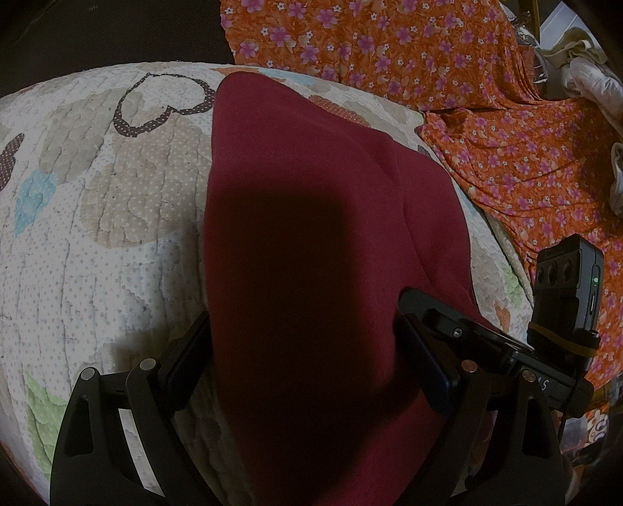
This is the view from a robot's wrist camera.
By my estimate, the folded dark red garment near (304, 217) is 97 millimetres from the camera.
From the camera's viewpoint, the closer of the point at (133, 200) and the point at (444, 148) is the point at (133, 200).
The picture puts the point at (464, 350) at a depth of 95 millimetres.
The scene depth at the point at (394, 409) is 89 millimetres.
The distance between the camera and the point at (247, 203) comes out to 91 millimetres.
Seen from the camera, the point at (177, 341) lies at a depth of 79 millimetres.
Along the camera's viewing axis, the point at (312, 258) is 94 millimetres out.
